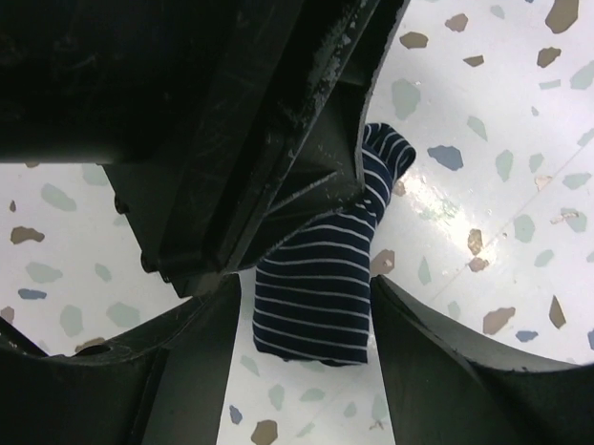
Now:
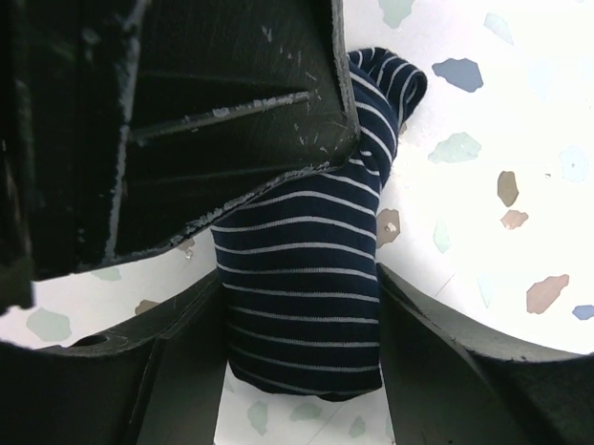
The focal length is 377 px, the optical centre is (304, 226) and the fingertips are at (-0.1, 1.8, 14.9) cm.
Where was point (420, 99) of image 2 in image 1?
[410, 166]
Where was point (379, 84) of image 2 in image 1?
[381, 153]
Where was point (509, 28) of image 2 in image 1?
[485, 128]
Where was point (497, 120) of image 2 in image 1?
[471, 192]
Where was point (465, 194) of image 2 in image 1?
[444, 243]
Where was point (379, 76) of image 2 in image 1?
[382, 147]
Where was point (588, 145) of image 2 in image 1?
[535, 216]
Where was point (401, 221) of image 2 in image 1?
[396, 258]
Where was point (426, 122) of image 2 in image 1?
[419, 189]
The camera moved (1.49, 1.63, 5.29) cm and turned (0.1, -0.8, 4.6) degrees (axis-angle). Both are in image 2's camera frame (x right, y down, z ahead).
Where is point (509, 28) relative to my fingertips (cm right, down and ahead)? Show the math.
In image 1: (485, 128)
Lens distortion: small
With the camera's turn undone = (485, 128) rotated by (-0.1, 0.8, -4.6) degrees = (483, 114)
Disparity in y = 114 − 28 = 86 px
Pixels from centre = 114 − 226 = -112 px
Depth = (focal length × move down − pixels from centre × move ahead) ÷ disparity = (377 × 1.63 − (-112) × 5.29) ÷ 86 = (614.51 − (-592.48)) ÷ 86 = 1206.99 ÷ 86 = 14.0 cm
Right of the camera ≈ 7.7 cm
Down from the camera ≈ -7.4 cm
From the fingertips = (right, down, depth) − fingertips = (7.7, -7.4, 14.0) − (-0.1, 1.8, 14.9) = (7.8, -9.2, -0.9) cm
Between the fingers? no
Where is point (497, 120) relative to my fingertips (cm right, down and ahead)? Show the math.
In image 1: (471, 192)
Lens distortion: small
With the camera's turn undone = (471, 192) rotated by (-0.1, 0.8, -4.6) degrees = (474, 179)
Disparity in y = 179 − 120 = 59 px
Pixels from centre = 179 − 226 = -47 px
Depth = (focal length × move down − pixels from centre × move ahead) ÷ disparity = (377 × 1.63 − (-47) × 5.29) ÷ 59 = (614.51 − (-248.63)) ÷ 59 = 863.14 ÷ 59 = 14.6 cm
Right of the camera = (x − centre x) × depth ÷ focal length = (497 − 304) × 14.6 ÷ 377 = 7.5 cm
Down from the camera = (y − centre y) × depth ÷ focal length = (120 − 226) × 14.6 ÷ 377 = -4.1 cm
From the fingertips = (right, down, depth) − fingertips = (7.5, -4.1, 14.6) − (-0.1, 1.8, 14.9) = (7.6, -5.9, -0.3) cm
Between the fingers? no
